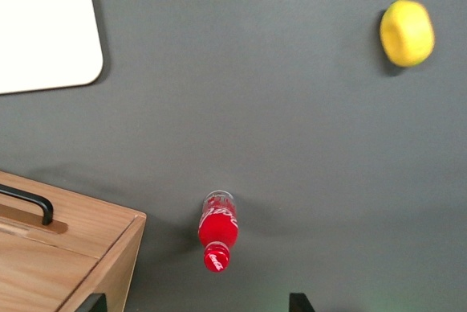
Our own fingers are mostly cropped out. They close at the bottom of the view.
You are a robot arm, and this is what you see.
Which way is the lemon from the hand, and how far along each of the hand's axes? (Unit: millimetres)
252 mm right / 222 mm up / 263 mm forward
